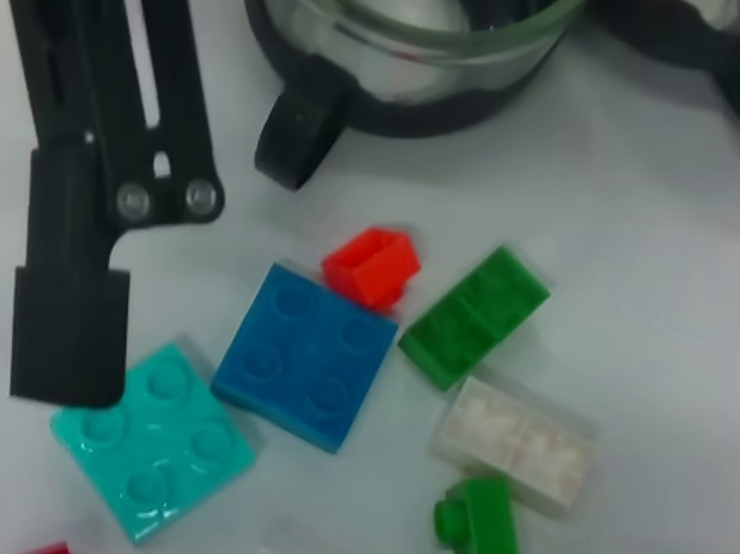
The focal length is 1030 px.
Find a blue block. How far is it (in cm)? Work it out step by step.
Position in the image: (301, 363)
Endpoints: (273, 421), (336, 296)
Size in the image = sqrt((336 - 273)^2 + (421 - 296)^2) = 140 px
True size: about 3.1 cm
Depth = focal length * true size / size in the image = 1030 * 3.1 / 140 = 22.8 cm
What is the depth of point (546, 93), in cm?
25.7
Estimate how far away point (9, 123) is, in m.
0.237
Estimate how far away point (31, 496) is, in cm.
21.6
